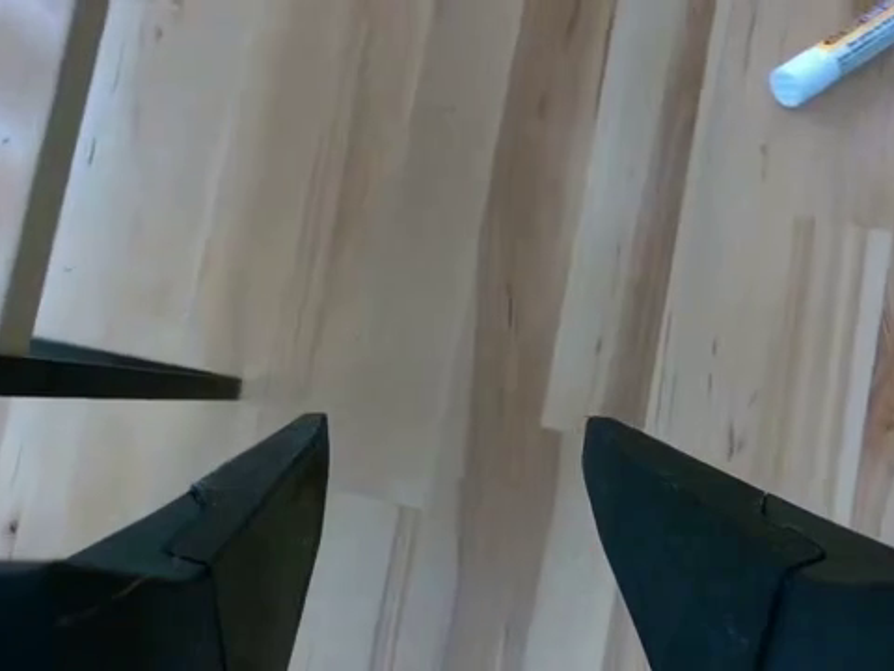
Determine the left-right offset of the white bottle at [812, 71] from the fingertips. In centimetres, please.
right: 16 cm
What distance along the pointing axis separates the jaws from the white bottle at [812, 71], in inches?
7 in
